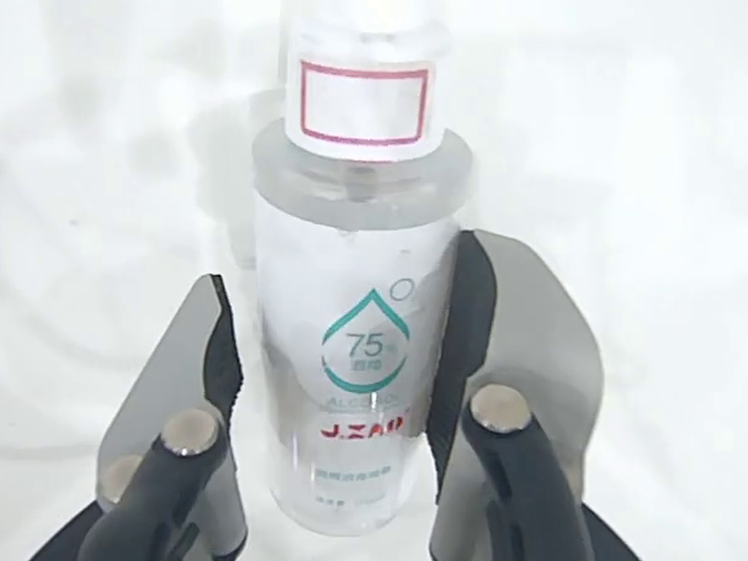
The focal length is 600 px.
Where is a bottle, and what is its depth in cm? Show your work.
Location: (359, 179)
Endpoints: (255, 185), (470, 178)
Apparent size = √((470 − 255)² + (185 − 178)²) = 215 px
True size ≈ 3.6 cm
Depth = focal length × true size / apparent size = 600 × 3.6 / 215 = 10.0 cm
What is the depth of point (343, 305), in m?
0.101
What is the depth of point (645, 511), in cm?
19.9
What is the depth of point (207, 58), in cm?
11.7
